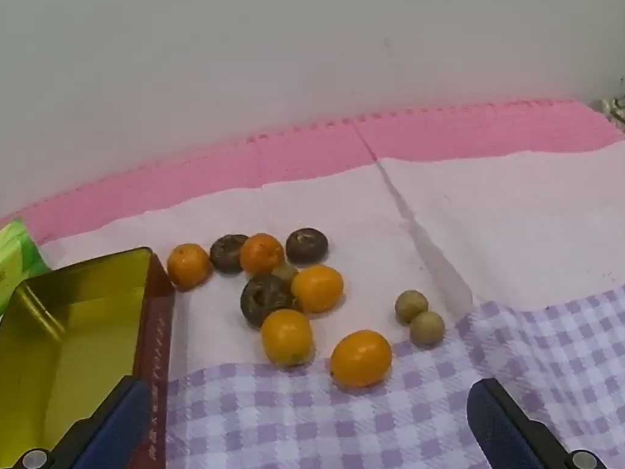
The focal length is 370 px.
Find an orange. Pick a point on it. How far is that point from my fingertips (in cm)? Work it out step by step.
Where the fingertips would meet: at (307, 367), depth ≈ 13.1 cm
Orange: at (362, 356), depth ≈ 23.1 cm
Forward = object depth - fingertip depth = 23.1 - 13.1 = 10.0 cm
Right of the fingertips ≈ 3.4 cm
Down from the fingertips ≈ 2.0 cm
Distance = √(forward² + right² + down²) = √(10.0² + 3.4² + 2.0²) = 10.7 cm
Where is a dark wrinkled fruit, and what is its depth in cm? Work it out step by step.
Position in the image: (305, 246)
Opposite edges: (286, 249), (327, 243)
Span in the image = √((327 - 286)² + (249 - 243)²) = 41 px
Physical span ≈ 3.7 cm
Distance from the camera = focal length · physical span / span in the image = 370 · 3.7 / 41 = 33.4 cm
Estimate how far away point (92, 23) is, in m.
0.374
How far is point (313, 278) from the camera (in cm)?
28.5
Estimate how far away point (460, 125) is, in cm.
49.7
